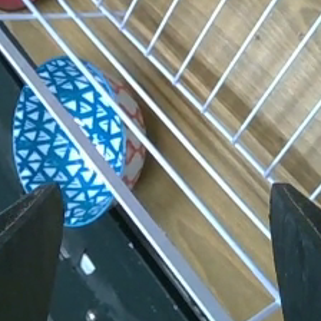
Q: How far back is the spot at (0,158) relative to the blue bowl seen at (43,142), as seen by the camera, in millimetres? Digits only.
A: 109
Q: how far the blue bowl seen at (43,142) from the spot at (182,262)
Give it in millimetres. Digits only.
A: 208
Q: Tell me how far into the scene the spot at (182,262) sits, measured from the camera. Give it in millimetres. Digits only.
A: 260
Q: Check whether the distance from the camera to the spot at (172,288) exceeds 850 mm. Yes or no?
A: No
